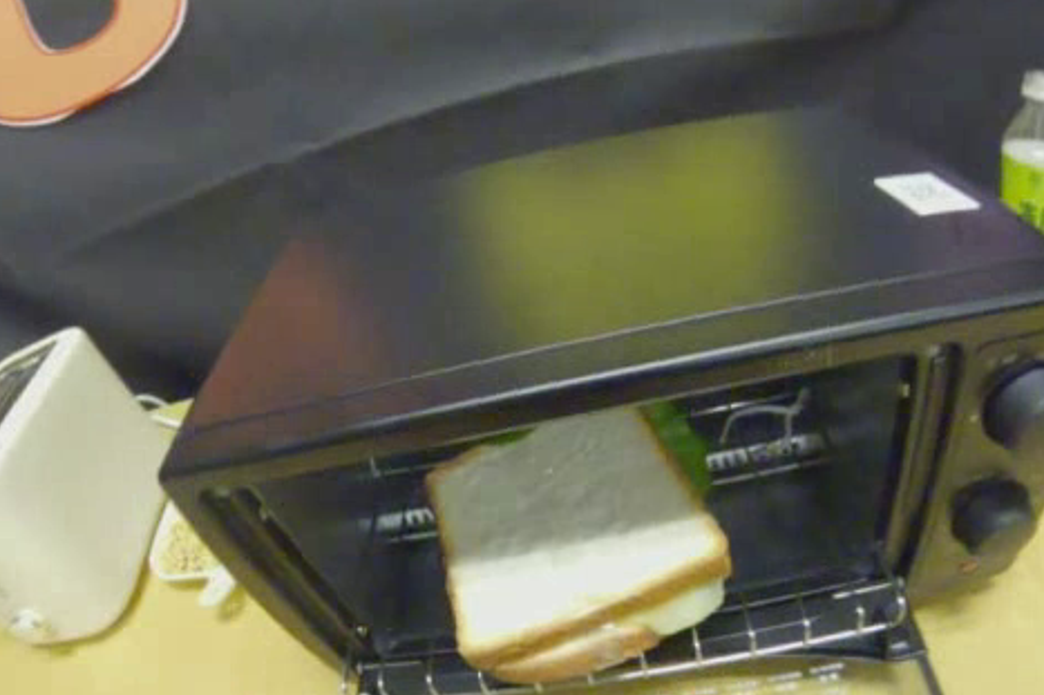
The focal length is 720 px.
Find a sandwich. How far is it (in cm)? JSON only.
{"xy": [584, 546], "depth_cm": 25.8}
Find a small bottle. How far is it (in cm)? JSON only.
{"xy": [1042, 155], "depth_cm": 33.3}
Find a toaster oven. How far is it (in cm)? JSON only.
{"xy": [754, 271], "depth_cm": 21.1}
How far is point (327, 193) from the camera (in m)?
0.645
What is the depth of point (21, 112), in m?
0.528
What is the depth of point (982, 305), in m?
0.168
